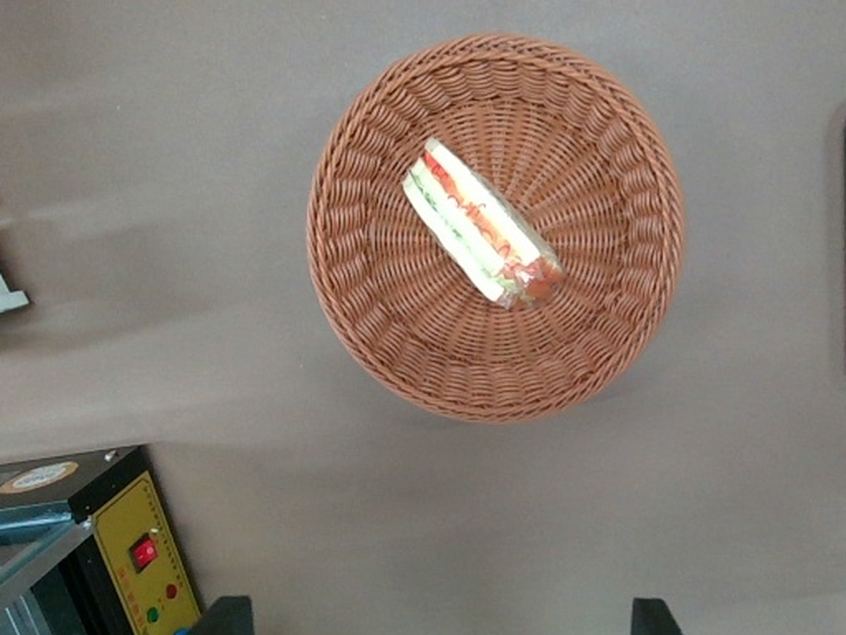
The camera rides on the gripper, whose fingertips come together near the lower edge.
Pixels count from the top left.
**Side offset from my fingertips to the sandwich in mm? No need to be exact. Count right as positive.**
6

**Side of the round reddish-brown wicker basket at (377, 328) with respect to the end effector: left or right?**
left

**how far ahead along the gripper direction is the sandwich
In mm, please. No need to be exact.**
307

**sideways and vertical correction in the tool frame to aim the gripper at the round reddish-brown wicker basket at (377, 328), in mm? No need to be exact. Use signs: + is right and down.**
[-86, -50]

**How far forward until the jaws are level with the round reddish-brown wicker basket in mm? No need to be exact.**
396

